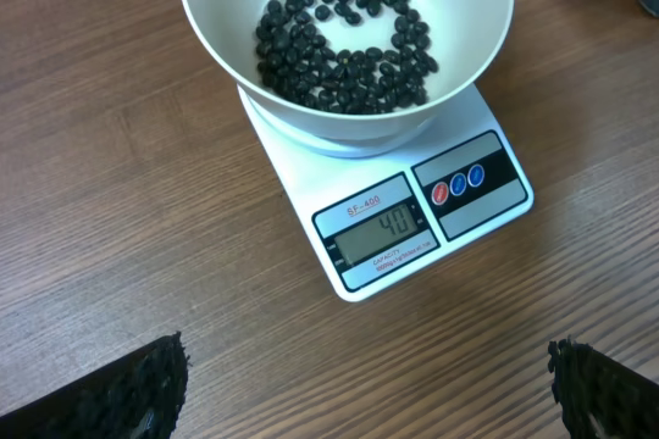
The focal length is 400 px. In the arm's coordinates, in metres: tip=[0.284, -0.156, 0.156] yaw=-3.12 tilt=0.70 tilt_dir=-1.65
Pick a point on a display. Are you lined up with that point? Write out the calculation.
Display: at (391, 226)
Going straight down, the gripper lands at: (356, 332)
Offset right in the image ≈ 0.020 m
Offset up in the image ≈ 0.068 m
Image right, in the arm's axes = (cos(yaw), sin(yaw)) = (cos(-3.12), sin(-3.12)) = (-1.000, -0.022)
Image up, in the arm's axes = (-sin(yaw), cos(yaw)) = (0.022, -1.000)
Move = offset right · image right + offset up · image up = 0.020 · (-1.000, -0.022) + 0.068 · (0.022, -1.000) = (-0.019, -0.068) m
New position = tip + move = (0.284, -0.156) + (-0.019, -0.068) = (0.265, -0.224) m
Distance to move = √((-0.019)² + (-0.068)²) = 0.071 m
Lined up (within 0.02 m)? 0.071 ≥ 0.02, so no
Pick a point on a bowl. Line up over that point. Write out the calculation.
Bowl: at (469, 23)
Going straight down, the gripper lands at: (356, 332)
Offset right in the image ≈ 0.062 m
Offset up in the image ≈ 0.181 m
Image right, in the arm's axes = (cos(yaw), sin(yaw)) = (cos(-3.12), sin(-3.12)) = (-1.000, -0.022)
Image up, in the arm's axes = (-sin(yaw), cos(yaw)) = (0.022, -1.000)
Move = offset right · image right + offset up · image up = 0.062 · (-1.000, -0.022) + 0.181 · (0.022, -1.000) = (-0.058, -0.182) m
New position = tip + move = (0.284, -0.156) + (-0.058, -0.182) = (0.226, -0.338) m
Distance to move = √((-0.058)² + (-0.182)²) = 0.191 m
Lined up to begin with (within 0.02 m)? 0.191 ≥ 0.02, so no
